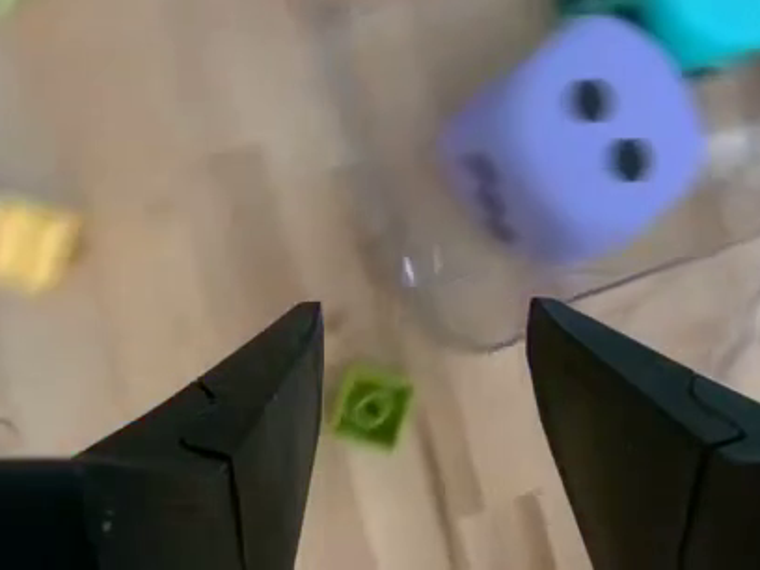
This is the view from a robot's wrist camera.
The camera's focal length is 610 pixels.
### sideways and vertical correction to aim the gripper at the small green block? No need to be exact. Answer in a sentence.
Centering the claw on the small green block means moving it 0.01 meters to the left and 0.11 meters down.

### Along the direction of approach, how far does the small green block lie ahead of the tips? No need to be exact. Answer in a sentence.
For the fingertips to be even with the small green block, the arm must advance 0.13 meters.

